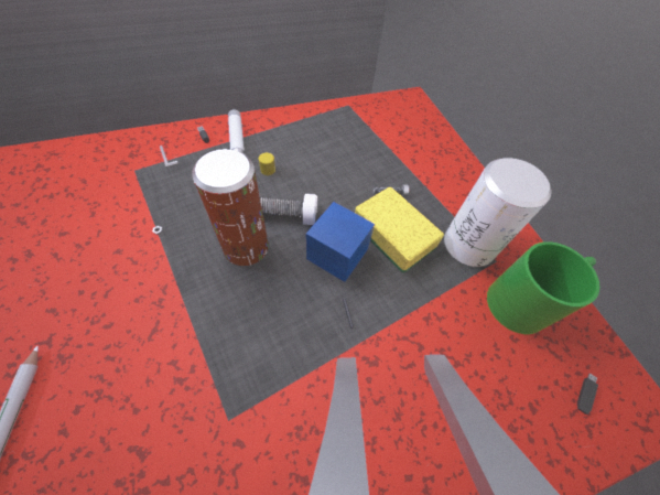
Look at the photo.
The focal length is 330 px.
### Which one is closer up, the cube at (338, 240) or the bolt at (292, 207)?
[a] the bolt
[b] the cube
[b] the cube

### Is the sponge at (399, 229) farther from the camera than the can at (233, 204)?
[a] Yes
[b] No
[a] Yes

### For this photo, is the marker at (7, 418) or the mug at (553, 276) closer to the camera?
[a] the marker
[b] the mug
[a] the marker

